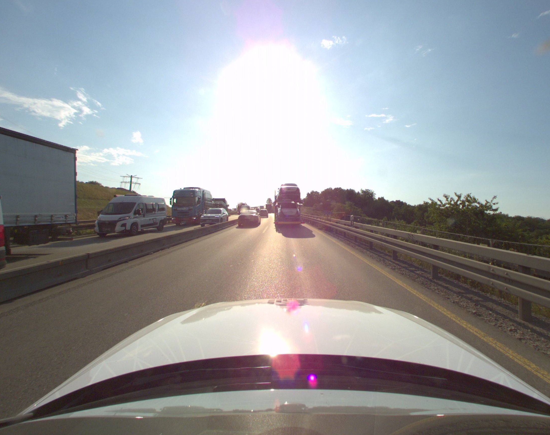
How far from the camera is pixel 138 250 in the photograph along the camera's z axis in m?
8.15

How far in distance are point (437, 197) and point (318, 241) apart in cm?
1274

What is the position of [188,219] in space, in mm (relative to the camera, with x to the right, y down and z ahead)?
(-8385, 193, 24021)

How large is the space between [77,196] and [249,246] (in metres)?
7.09

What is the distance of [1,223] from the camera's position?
5.08 meters

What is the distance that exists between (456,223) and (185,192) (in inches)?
921

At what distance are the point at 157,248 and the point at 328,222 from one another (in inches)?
417

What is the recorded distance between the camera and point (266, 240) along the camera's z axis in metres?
12.2

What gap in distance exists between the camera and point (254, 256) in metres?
8.02

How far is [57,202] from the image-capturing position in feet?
30.1

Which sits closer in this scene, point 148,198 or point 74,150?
point 74,150

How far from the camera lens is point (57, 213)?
9.22m

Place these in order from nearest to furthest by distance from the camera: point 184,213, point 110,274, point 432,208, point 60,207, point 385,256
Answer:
point 110,274 < point 385,256 < point 60,207 < point 432,208 < point 184,213

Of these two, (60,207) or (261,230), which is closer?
(60,207)

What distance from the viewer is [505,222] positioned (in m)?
17.8

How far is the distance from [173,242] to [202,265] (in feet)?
15.1

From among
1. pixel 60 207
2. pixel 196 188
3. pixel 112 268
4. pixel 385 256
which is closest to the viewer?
pixel 112 268

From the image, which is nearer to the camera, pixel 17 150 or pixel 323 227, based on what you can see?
pixel 17 150

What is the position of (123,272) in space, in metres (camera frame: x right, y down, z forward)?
(-3.74, 1.33, 6.25)

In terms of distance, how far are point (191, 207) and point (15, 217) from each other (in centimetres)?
1882

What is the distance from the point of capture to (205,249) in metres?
9.63

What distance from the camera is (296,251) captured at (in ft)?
28.9

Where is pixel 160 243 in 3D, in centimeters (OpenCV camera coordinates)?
(-439, 97, 959)
